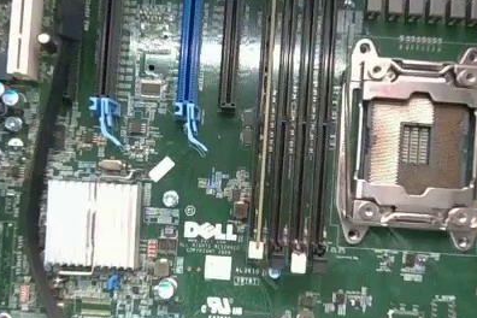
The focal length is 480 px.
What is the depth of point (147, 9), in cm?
24.0
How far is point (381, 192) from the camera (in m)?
0.23
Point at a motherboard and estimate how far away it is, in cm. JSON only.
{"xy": [325, 116], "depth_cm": 23.6}
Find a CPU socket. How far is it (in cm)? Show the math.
Location: (413, 125)
Edges: (412, 227), (417, 60)
Size in pixels = sqrt((417 - 412)**2 + (227 - 60)**2) = 167 px
Real size ~ 8.3 cm
Depth = focal length * real size / size in pixels = 480 * 8.3 / 167 = 23.9 cm
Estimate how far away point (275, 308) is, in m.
0.24
